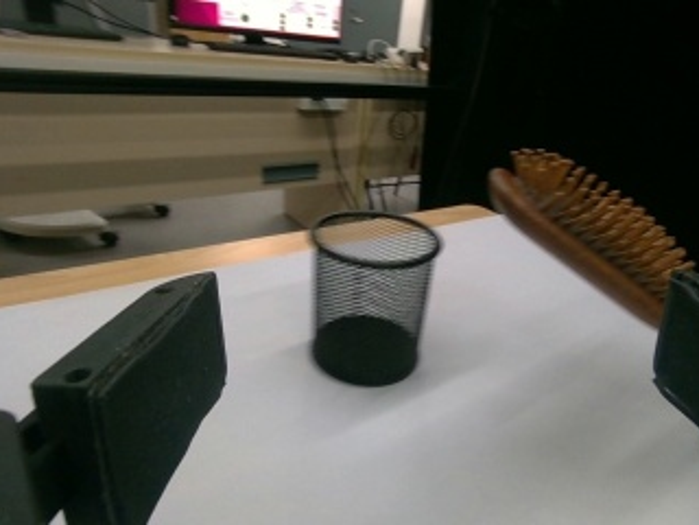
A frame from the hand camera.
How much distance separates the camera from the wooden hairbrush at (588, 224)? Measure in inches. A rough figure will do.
10 in.
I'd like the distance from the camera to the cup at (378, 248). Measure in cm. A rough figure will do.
35 cm.
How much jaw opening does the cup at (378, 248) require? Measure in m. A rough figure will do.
0.07 m.
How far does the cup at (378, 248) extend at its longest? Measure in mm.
124 mm.
